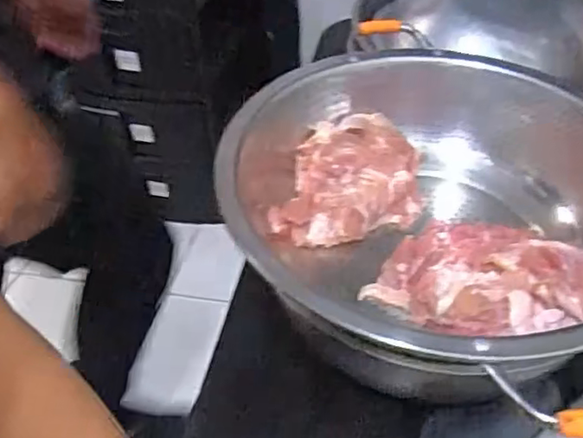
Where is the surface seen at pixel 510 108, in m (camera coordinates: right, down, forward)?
(0.236, -0.119, 0.636)

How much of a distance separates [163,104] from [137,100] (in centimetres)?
6.0

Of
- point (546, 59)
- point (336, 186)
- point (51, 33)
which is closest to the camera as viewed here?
point (336, 186)

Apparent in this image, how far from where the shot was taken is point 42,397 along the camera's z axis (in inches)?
13.25

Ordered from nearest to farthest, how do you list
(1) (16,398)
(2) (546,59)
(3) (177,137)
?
(1) (16,398) → (2) (546,59) → (3) (177,137)

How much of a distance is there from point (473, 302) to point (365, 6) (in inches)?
20.43

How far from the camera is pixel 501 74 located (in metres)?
0.626

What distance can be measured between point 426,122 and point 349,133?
0.093 m

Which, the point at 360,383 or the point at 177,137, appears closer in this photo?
the point at 360,383

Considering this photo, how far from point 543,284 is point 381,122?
0.852 ft

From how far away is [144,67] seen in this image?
1.388 metres

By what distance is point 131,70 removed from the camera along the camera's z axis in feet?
4.562

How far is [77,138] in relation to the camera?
1.607 metres

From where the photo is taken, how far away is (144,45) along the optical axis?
1.356 meters

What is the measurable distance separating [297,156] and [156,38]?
82.9 centimetres

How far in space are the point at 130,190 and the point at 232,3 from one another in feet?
2.171

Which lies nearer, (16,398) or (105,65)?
(16,398)

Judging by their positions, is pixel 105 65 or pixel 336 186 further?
pixel 105 65

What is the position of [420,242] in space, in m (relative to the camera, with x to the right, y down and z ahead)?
(0.119, 0.022, 0.554)

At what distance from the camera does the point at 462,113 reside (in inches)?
25.62

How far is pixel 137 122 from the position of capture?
4.874 feet

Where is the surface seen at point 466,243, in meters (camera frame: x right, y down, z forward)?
(0.162, 0.023, 0.553)

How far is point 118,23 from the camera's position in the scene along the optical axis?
1.312 meters
